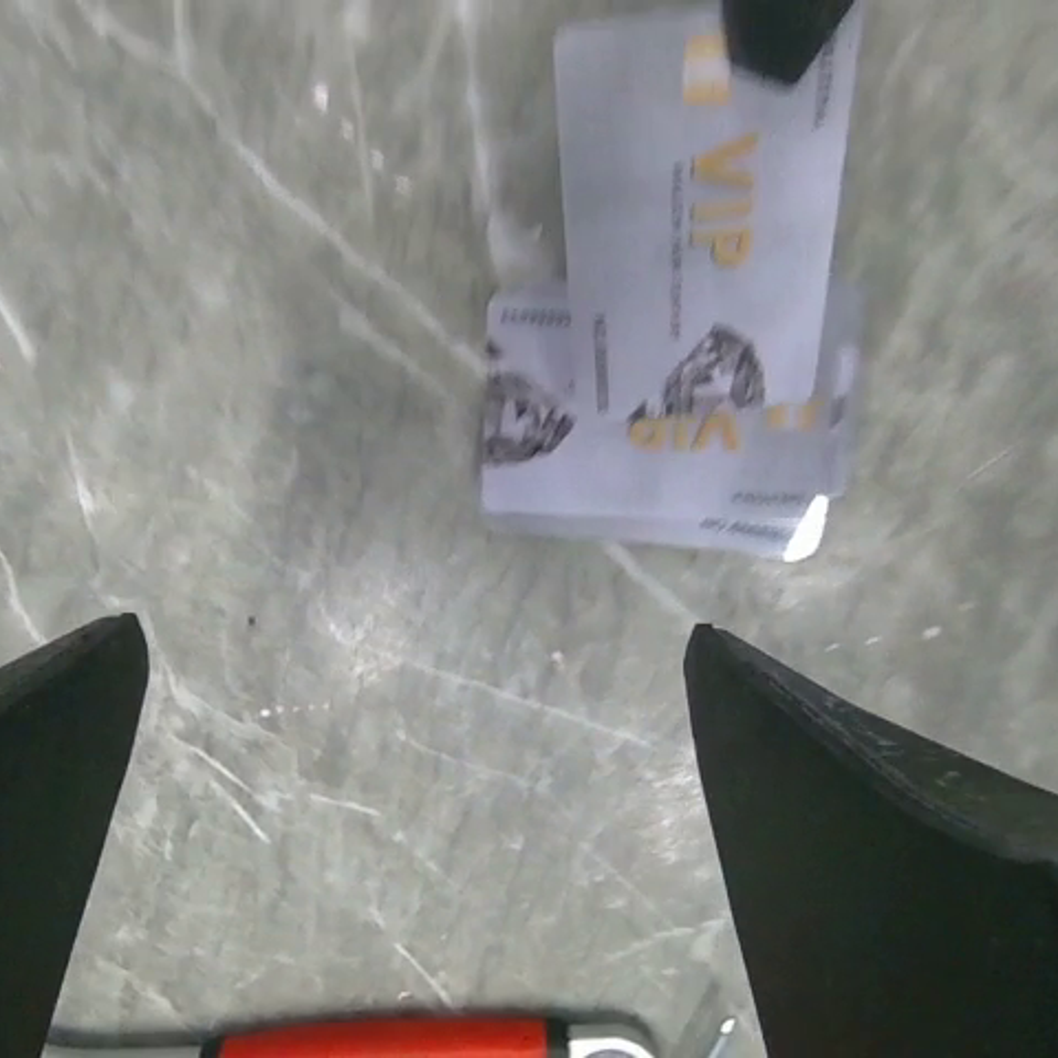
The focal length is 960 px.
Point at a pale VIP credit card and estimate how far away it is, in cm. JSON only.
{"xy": [697, 144], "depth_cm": 22.5}
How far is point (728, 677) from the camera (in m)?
0.129
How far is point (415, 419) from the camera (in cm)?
25.0
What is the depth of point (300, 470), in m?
0.255
